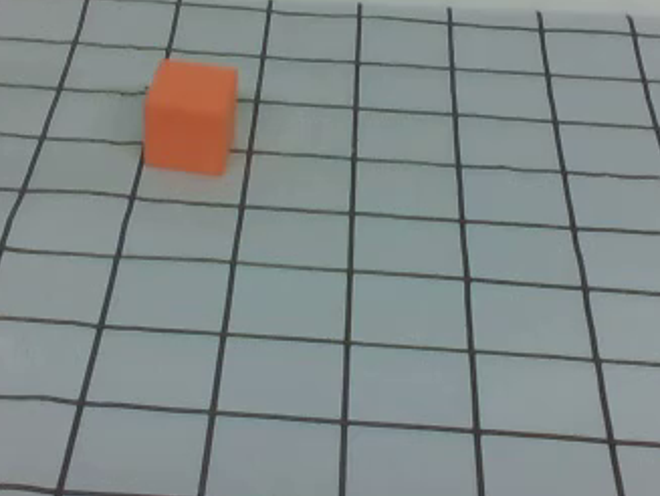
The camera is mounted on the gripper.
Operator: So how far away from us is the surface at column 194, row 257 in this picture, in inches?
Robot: about 20.2 in
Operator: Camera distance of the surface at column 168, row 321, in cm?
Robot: about 48.3 cm
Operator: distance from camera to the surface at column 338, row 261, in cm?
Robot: about 51.8 cm
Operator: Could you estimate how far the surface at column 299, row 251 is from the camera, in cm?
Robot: about 52.1 cm
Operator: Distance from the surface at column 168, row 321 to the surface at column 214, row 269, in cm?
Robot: about 3.6 cm
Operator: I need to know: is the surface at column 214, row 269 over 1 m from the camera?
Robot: no
